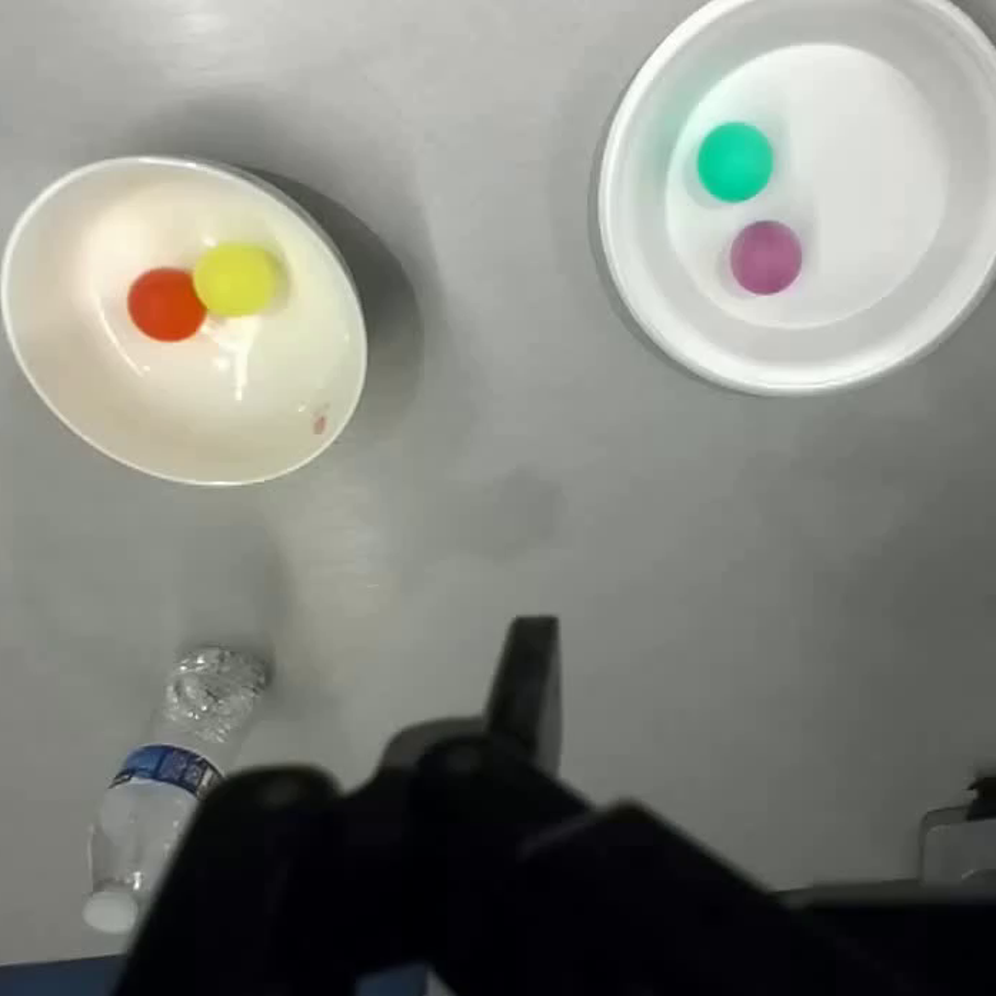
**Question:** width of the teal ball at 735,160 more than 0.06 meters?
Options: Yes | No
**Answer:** No

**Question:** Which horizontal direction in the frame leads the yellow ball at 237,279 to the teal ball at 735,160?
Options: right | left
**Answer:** right

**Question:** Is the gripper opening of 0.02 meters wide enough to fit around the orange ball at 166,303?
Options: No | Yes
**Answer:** No

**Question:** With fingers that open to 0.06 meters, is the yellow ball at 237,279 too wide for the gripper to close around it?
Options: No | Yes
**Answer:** No

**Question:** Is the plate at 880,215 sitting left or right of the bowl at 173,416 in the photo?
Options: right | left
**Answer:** right

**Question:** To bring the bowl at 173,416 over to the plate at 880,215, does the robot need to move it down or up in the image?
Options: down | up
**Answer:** up

